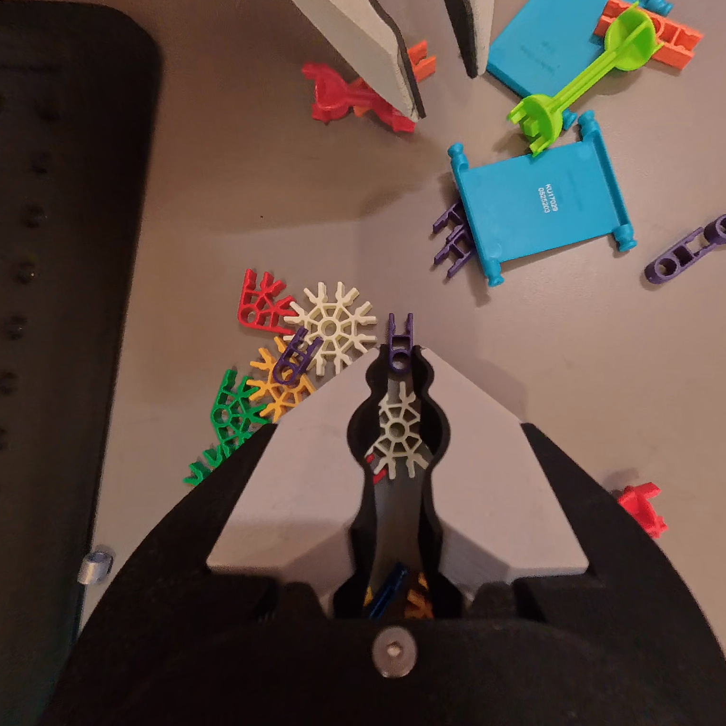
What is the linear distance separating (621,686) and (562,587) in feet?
0.050

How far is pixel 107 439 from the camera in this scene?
0.175 m

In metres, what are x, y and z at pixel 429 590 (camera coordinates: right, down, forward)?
(0.026, 0.088, 0.141)

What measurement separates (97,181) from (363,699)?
7.84 inches

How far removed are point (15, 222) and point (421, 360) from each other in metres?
0.169

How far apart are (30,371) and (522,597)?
188 millimetres

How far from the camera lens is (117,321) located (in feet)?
0.579

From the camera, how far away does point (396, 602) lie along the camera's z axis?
0.145m

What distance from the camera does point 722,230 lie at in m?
0.137

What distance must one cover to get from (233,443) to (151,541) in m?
0.095

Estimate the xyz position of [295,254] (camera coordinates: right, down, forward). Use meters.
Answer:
(-0.027, -0.045, 0.168)

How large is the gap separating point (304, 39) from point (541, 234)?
131 millimetres

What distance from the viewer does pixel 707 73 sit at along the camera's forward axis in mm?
144

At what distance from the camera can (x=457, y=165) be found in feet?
0.480

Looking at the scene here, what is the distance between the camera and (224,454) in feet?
0.523

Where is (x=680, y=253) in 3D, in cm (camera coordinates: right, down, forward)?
(12.1, -4.1, 13.7)

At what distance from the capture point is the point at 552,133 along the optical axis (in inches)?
5.54

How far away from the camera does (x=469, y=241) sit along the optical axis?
15.1cm
